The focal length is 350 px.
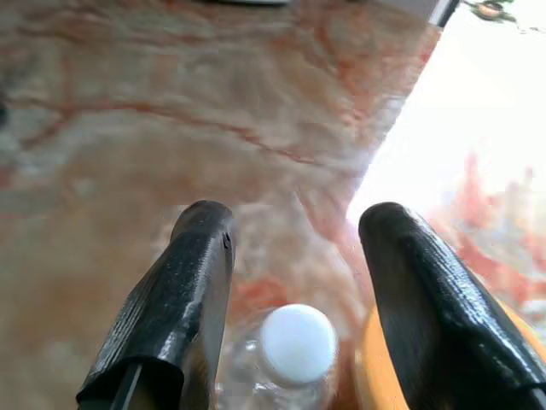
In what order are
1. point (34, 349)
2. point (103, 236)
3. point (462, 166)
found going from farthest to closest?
point (462, 166) > point (103, 236) > point (34, 349)

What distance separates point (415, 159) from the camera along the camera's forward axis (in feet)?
1.35

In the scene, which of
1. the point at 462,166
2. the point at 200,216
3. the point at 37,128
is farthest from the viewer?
the point at 462,166

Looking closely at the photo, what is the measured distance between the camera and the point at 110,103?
1.230 feet

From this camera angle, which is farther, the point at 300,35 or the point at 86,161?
the point at 300,35

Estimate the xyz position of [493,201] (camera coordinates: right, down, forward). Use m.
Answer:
(0.246, -0.005, 0.391)

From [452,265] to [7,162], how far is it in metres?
0.36

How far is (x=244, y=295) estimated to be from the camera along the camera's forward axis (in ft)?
0.89

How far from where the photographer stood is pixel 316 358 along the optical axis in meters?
0.12

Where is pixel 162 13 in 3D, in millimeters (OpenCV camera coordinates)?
(-174, -293, 526)

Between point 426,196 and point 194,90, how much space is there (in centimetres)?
29.4

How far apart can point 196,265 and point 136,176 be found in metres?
0.28

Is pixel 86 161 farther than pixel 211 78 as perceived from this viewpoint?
No

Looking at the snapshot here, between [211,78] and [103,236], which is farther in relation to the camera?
[211,78]

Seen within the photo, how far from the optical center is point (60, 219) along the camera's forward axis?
0.28 meters

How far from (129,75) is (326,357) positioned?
0.41m

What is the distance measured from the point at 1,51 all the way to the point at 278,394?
482 millimetres

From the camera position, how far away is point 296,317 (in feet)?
0.41

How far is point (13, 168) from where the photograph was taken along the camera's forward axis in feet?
0.99

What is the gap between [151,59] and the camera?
0.44 m

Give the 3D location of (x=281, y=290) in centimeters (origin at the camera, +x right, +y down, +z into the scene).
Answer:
(0.4, 6.9, 27.9)

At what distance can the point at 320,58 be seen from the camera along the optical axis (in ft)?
1.71

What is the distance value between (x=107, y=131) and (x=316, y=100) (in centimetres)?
25.2
